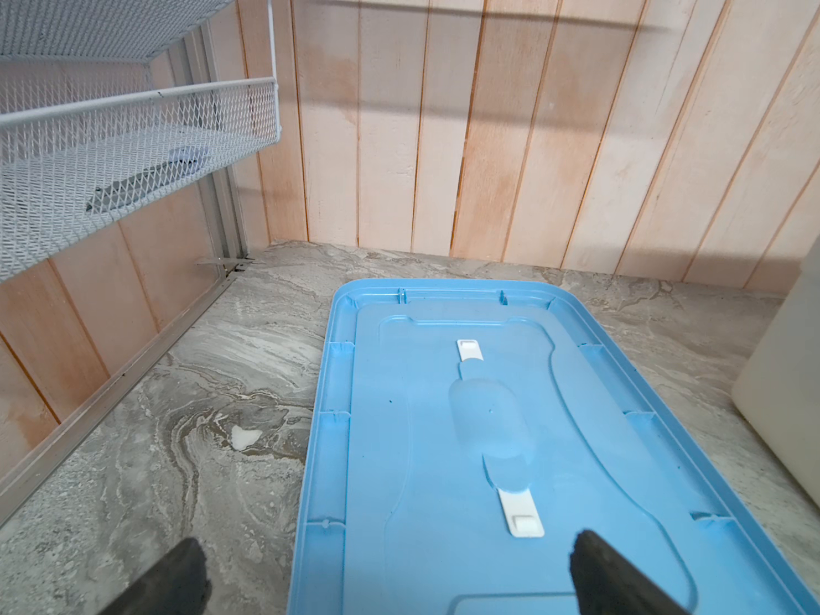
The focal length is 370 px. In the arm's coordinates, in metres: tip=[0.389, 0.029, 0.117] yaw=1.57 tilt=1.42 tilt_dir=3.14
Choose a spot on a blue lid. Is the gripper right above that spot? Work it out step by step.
Blue lid: at (418, 579)
Going straight down, the gripper lands: below the image
Offset right in the image ≈ 0.019 m
Offset up in the image ≈ 0.039 m
Image right, in the arm's axes = (cos(yaw), sin(yaw)) = (cos(1.57), sin(1.57)) = (0.001, 1.000)
Image up, in the arm's axes = (-sin(yaw), cos(yaw)) = (-1.000, 0.001)
Move = offset right × image right + offset up × image up = 0.019 × (0.001, 1.000) + 0.039 × (-1.000, 0.001) = (-0.039, 0.019) m
Target = tip + move = (0.389, 0.029) + (-0.039, 0.019) = (0.350, 0.048) m
Length of the move = √((-0.039)² + 0.019²) = 0.043 m
Lined up (within 0.02 m)? 0.043 ≥ 0.02, so no
